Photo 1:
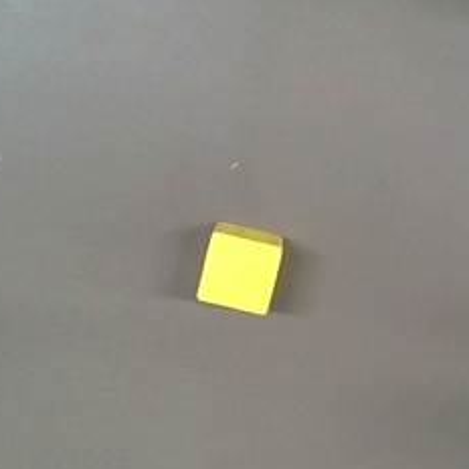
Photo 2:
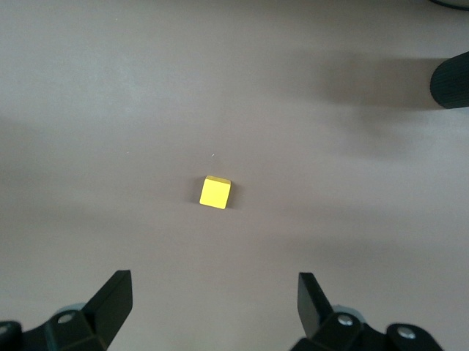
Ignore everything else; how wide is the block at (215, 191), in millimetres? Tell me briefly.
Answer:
I'd estimate 54 millimetres.
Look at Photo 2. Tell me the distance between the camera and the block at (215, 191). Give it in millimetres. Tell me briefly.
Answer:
535 millimetres or so.
